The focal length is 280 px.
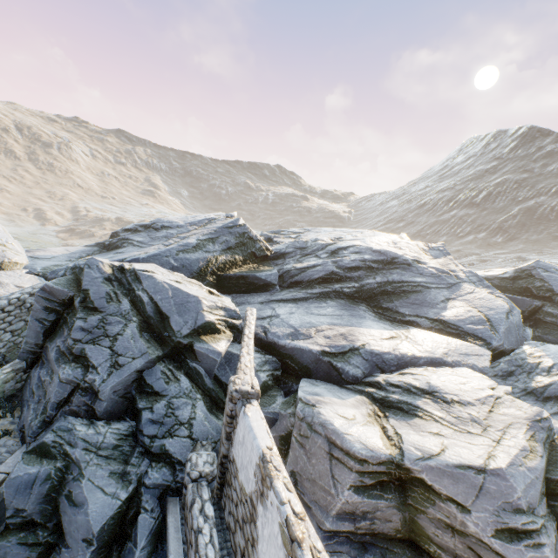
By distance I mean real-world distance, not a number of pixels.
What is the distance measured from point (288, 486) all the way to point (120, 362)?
18.9ft

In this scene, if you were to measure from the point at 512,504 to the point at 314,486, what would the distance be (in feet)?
13.4

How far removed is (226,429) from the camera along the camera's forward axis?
264 inches

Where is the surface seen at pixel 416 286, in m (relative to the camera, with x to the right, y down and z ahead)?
(7.68, 0.41, 15.59)

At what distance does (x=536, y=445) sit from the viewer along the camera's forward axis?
21.7 feet

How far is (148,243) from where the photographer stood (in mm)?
15531

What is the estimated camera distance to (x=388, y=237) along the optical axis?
19.8 m

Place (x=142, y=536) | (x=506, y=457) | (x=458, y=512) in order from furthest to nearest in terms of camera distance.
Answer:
(x=142, y=536), (x=506, y=457), (x=458, y=512)

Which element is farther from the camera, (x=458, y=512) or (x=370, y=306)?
(x=370, y=306)

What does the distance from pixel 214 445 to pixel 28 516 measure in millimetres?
4242

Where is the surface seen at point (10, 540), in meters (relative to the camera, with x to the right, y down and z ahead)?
(-6.05, 5.89, 6.28)

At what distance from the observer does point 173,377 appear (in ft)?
27.9

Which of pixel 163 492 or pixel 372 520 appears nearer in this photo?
pixel 372 520

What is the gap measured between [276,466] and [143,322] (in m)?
6.39

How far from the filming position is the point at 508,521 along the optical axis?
5.43 metres

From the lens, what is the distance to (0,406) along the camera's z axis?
8758mm

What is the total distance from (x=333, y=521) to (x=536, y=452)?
4.94 meters

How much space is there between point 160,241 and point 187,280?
4929mm

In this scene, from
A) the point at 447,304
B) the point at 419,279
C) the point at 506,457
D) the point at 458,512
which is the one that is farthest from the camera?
the point at 419,279

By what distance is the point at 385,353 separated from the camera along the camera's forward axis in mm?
10633

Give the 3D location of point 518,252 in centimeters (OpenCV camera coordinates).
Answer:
(5313, -590, 6194)

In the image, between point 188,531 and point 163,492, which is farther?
point 163,492

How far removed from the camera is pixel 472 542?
5.59 m
